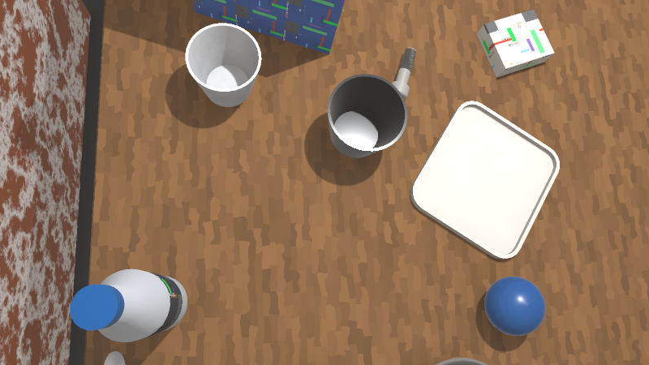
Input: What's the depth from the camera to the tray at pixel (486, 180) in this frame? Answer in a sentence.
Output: From where the picture was taken, the tray at pixel (486, 180) is about 0.644 m away.
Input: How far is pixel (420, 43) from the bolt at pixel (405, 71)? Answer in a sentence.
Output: The real-world distance between pixel (420, 43) and the bolt at pixel (405, 71) is approximately 0.063 m.
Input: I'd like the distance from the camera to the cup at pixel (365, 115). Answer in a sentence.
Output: From the lens, the cup at pixel (365, 115) is about 0.642 m away.
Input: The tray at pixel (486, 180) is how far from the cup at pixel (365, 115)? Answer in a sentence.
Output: As the crow flies, the cup at pixel (365, 115) to the tray at pixel (486, 180) is 0.176 m.
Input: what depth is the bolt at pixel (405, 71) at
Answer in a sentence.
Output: Relative to the camera, the bolt at pixel (405, 71) sits at a depth of 0.644 m.
